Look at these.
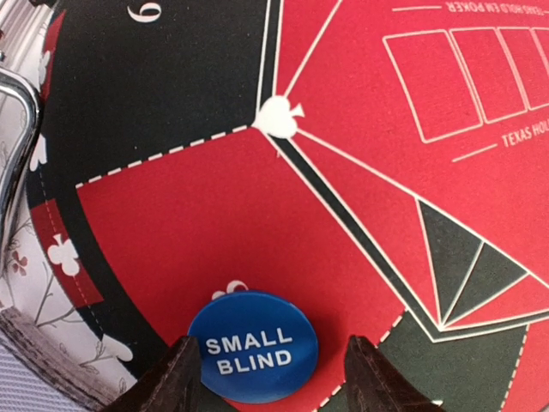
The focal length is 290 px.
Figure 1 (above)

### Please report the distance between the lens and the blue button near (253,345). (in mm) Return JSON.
{"value_mm": 96}

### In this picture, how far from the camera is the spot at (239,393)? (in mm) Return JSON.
{"value_mm": 97}

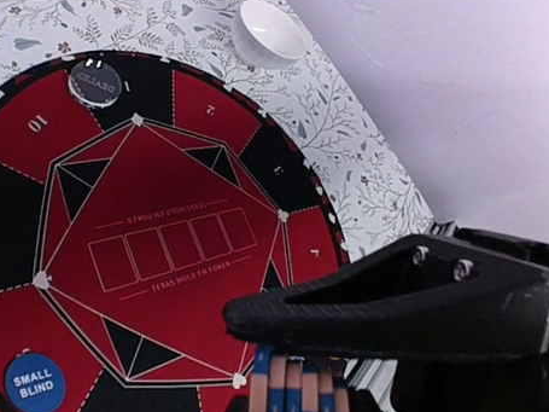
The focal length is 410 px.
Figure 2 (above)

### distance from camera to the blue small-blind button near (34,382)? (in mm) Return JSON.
{"value_mm": 261}

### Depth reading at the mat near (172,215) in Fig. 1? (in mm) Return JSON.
{"value_mm": 95}

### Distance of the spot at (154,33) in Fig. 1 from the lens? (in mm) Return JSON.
{"value_mm": 93}

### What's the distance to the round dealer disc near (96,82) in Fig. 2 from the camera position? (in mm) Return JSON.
{"value_mm": 404}

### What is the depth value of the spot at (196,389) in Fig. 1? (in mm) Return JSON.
{"value_mm": 87}

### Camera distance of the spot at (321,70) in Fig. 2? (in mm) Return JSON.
{"value_mm": 716}

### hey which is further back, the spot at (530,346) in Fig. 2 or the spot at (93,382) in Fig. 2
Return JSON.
{"value": "spot at (93,382) in Fig. 2"}

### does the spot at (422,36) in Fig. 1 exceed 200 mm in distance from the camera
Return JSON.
{"value": false}

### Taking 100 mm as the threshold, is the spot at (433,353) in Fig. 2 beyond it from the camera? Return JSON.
{"value": false}

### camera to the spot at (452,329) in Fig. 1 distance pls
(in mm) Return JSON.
{"value_mm": 103}

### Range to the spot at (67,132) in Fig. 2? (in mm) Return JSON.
{"value_mm": 366}

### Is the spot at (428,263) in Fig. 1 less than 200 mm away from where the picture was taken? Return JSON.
{"value": true}

